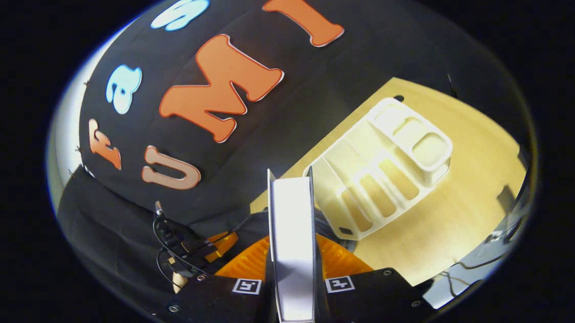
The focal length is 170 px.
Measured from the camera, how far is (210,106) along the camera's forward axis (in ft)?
1.478

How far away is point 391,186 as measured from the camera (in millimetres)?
409

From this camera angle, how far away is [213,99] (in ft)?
1.435

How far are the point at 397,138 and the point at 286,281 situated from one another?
362 millimetres

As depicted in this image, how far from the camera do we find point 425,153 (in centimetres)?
24.7

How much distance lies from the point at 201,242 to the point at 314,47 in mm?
679

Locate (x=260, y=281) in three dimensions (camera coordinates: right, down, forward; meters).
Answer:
(-0.014, 0.071, 0.063)

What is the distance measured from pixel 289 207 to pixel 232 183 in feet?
2.101

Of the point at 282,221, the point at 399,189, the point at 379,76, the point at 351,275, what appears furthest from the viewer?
the point at 379,76

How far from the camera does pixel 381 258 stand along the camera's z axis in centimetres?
32.8

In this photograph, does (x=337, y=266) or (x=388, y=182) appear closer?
(x=337, y=266)

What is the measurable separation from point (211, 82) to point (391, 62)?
0.691 m

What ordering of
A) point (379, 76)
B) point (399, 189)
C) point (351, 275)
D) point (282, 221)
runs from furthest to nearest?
point (379, 76)
point (399, 189)
point (282, 221)
point (351, 275)

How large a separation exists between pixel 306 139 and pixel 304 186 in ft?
1.911

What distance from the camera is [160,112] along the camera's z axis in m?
0.395

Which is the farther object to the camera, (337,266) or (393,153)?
(393,153)

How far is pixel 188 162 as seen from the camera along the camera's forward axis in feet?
1.829

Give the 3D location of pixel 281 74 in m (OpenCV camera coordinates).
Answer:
(-0.019, -0.308, 0.444)

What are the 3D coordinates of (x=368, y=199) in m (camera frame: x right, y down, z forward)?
(0.250, 0.131, 0.452)

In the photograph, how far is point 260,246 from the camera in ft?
0.368

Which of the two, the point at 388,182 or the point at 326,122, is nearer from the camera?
the point at 388,182

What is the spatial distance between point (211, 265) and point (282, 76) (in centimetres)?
59.8

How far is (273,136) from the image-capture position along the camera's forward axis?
614 millimetres
